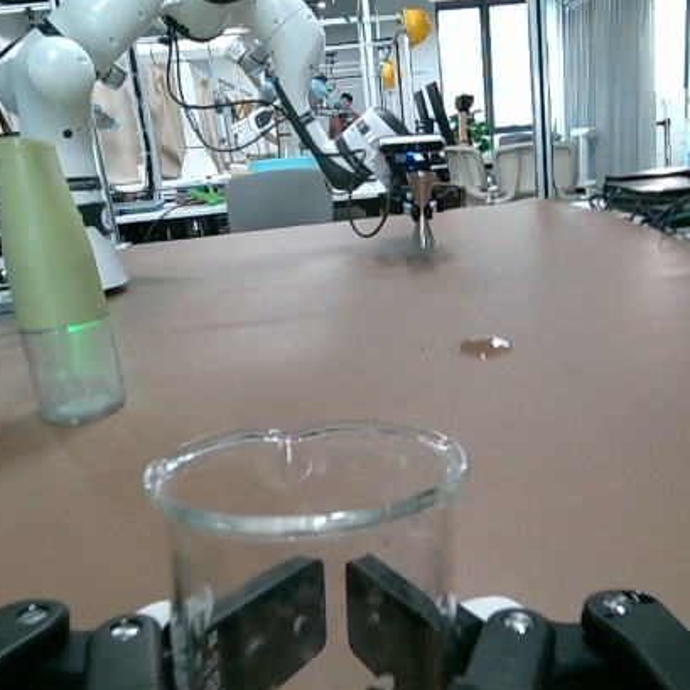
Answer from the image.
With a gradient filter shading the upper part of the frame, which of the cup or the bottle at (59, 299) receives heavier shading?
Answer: the bottle
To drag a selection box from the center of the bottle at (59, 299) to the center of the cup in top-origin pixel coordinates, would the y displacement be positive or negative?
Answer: positive
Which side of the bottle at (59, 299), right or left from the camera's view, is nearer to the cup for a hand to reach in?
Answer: right
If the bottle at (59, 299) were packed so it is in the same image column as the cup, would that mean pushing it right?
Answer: yes
